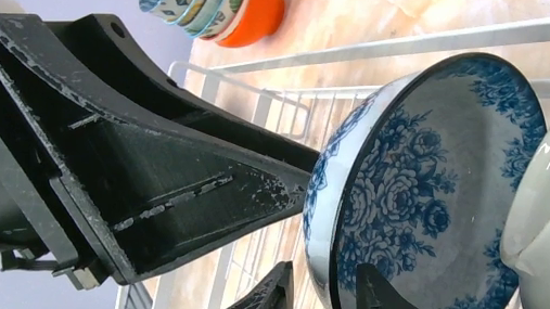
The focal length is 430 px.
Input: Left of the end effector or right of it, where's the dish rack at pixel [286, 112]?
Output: From what I can see, left.
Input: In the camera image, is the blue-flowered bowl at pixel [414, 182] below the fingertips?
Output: No.
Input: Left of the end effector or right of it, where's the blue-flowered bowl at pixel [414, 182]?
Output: From what I can see, right.
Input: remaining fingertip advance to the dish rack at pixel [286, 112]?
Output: Approx. 30.5 centimetres.
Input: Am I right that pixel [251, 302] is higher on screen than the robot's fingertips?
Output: No.
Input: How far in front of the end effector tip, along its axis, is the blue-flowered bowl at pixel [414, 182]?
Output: 4.5 centimetres more.
